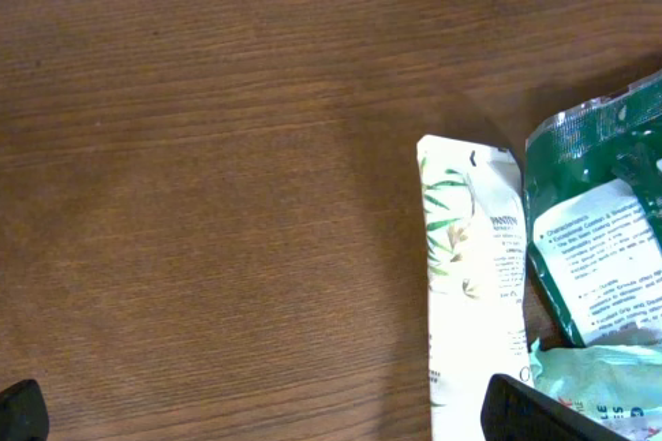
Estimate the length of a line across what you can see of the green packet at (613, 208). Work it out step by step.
Real size ≈ 12.3 cm
Edges: (613, 97), (613, 343)
Size in the image = 343 − 97 = 246 px
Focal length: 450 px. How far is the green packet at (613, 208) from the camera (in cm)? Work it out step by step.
Distance from the camera = focal length × real size / size in the image = 450 × 12.3 / 246 = 22.5 cm
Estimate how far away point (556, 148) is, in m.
0.219
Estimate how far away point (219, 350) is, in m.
0.236
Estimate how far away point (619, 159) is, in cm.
22.2
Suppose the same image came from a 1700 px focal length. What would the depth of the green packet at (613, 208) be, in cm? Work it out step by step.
Distance from the camera = focal length × real size / size in the image = 1700 × 12.3 / 246 = 85.0 cm
